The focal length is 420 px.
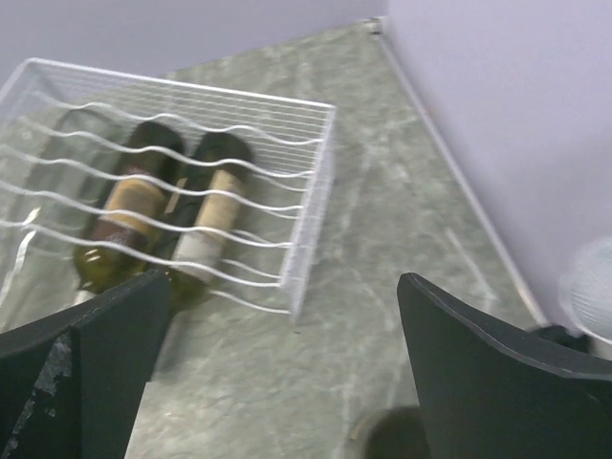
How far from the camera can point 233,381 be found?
45.9 centimetres

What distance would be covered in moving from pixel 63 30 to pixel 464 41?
52.7cm

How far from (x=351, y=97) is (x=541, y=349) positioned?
0.587 metres

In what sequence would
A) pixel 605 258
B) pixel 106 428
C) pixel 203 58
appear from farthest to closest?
pixel 203 58
pixel 605 258
pixel 106 428

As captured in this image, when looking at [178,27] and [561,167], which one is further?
[178,27]

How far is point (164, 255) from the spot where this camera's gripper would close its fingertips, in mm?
326

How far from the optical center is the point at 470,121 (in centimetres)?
54.9

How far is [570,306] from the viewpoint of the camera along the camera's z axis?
0.676ft

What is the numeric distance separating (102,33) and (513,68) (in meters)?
0.535

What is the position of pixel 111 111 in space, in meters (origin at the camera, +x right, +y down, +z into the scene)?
(-0.245, -0.149, 0.512)

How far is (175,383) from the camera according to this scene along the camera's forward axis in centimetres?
45.9

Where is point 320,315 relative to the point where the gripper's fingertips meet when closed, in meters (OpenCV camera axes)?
(0.026, 0.082, 0.338)

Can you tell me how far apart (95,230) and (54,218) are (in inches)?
5.52

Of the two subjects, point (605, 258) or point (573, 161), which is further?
point (573, 161)

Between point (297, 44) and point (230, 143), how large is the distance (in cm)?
28.0

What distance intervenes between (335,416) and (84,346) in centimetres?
39.7

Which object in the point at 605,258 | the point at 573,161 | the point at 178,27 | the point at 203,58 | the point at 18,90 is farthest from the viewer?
the point at 203,58

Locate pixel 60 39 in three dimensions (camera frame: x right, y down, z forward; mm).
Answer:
(-341, -264, 561)

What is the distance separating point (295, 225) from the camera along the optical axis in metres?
0.534

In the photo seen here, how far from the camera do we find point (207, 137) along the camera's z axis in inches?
19.62

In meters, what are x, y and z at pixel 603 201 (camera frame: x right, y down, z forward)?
(0.272, -0.026, 0.382)

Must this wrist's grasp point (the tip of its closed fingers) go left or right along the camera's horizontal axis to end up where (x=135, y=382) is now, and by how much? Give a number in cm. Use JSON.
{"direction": "left", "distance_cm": 4.0}

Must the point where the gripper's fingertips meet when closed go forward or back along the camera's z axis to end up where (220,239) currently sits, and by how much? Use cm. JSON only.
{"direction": "forward", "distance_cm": 32.1}

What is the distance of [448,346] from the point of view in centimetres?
9.9

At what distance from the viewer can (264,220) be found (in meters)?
0.539

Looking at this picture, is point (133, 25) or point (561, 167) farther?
point (133, 25)

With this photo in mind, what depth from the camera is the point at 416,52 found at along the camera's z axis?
0.633 meters
